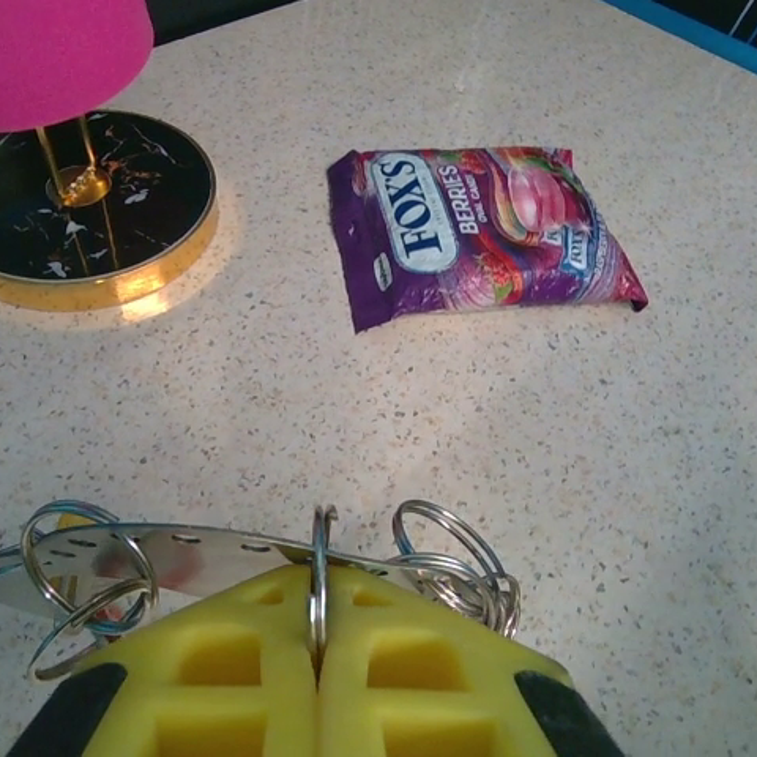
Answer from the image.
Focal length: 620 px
In image terms, the vertical direction the purple snack packet at (478, 231) must move to reach the metal strip at (169, 555) is down.
Horizontally in the image, the purple snack packet at (478, 231) is, relative to the metal strip at (169, 555), to the right.
the purple snack packet at (478, 231) is the destination; in depth from the camera, the metal strip at (169, 555) goes farther
